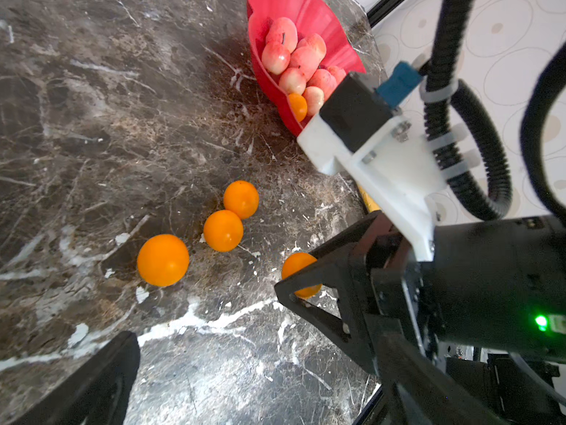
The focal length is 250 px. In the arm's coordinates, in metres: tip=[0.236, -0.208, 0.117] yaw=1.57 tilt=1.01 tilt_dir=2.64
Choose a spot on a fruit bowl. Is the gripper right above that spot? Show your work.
Fruit bowl: at (307, 10)
Spot straight below the gripper: (165, 327)
Offset right in the image ≈ 0.140 m
Offset up in the image ≈ 0.394 m
Image right, in the arm's axes = (cos(yaw), sin(yaw)) = (cos(1.57), sin(1.57)) = (0.001, 1.000)
Image up, in the arm's axes = (-sin(yaw), cos(yaw)) = (-1.000, 0.001)
Move = offset right × image right + offset up × image up = 0.140 × (0.001, 1.000) + 0.394 × (-1.000, 0.001) = (-0.394, 0.140) m
Target = tip + move = (0.236, -0.208) + (-0.394, 0.140) = (-0.158, -0.068) m
Length of the move = √((-0.394)² + 0.140²) = 0.418 m
Lined up (within 0.02 m)? 0.418 ≥ 0.02, so no
